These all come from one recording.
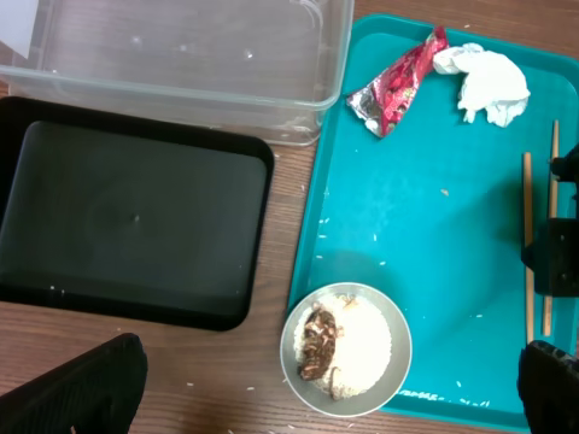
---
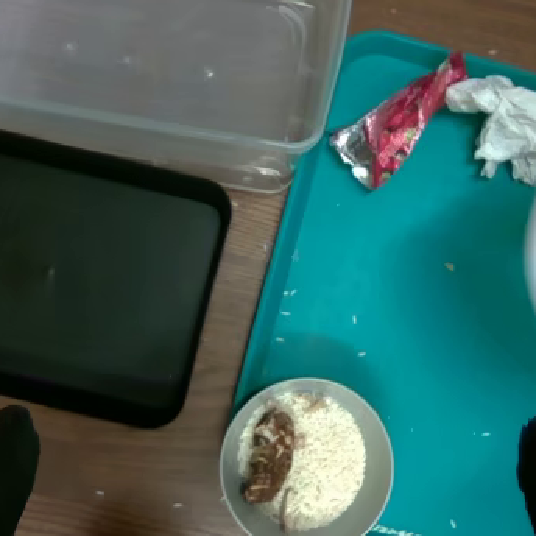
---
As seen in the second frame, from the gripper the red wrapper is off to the right.
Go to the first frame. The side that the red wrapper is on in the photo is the right.
